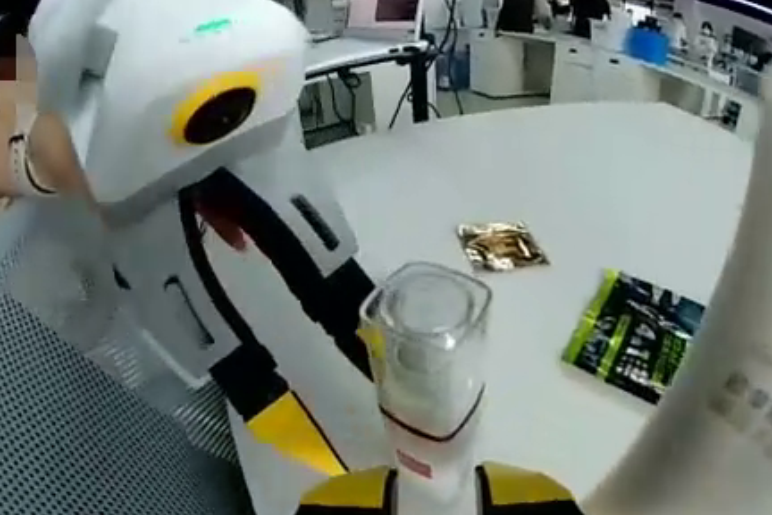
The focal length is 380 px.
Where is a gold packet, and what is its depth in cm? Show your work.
Pixel: (503, 245)
Edges: (463, 247), (538, 247)
Size in the image = 538 − 463 = 75 px
True size ≈ 6.4 cm
Distance from the camera = focal length × true size / size in the image = 380 × 6.4 / 75 = 32.4 cm
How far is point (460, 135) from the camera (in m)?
0.516
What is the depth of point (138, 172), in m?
0.072
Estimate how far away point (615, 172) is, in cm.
43.0
